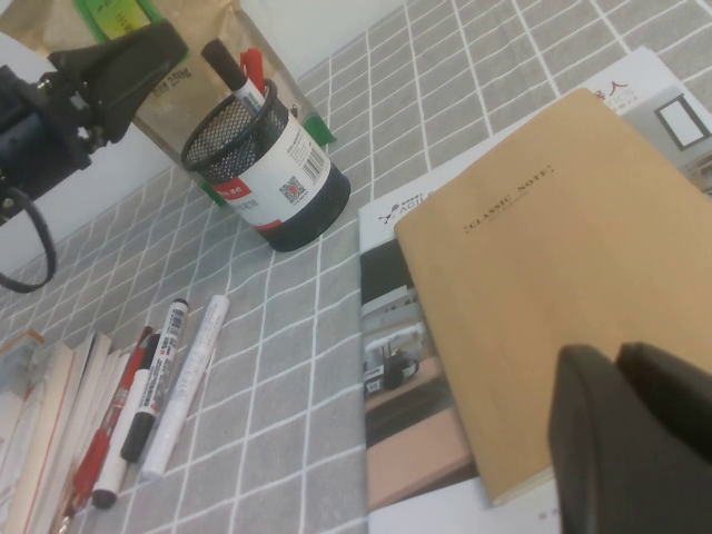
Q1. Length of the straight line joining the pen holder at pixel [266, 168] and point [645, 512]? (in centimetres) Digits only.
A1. 42.2

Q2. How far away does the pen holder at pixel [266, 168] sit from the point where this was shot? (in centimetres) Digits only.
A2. 47.1

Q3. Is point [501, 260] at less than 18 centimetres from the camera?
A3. no

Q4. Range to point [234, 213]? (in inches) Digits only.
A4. 25.1

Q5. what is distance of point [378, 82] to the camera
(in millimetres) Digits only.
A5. 642

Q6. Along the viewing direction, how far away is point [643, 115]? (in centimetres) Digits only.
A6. 37.5

